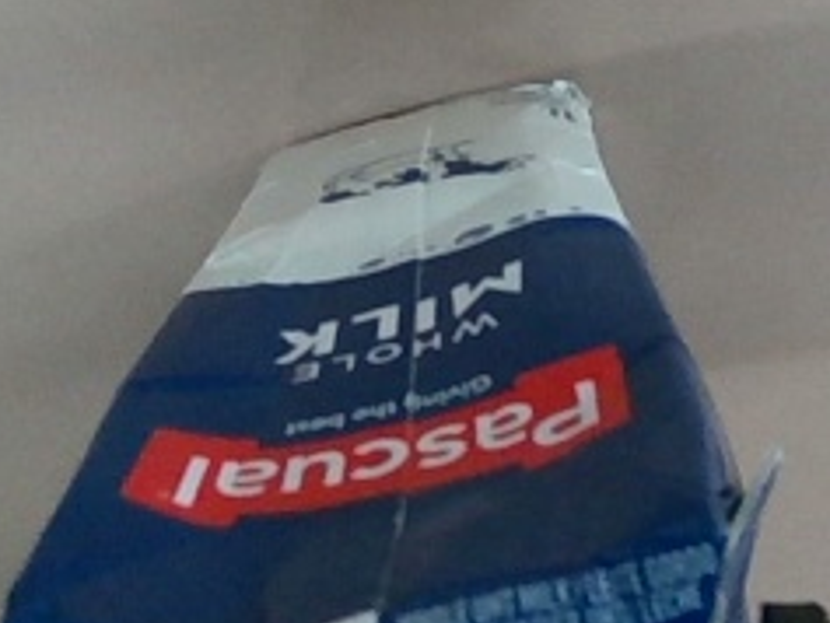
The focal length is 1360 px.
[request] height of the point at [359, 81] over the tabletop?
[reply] 0.0 cm
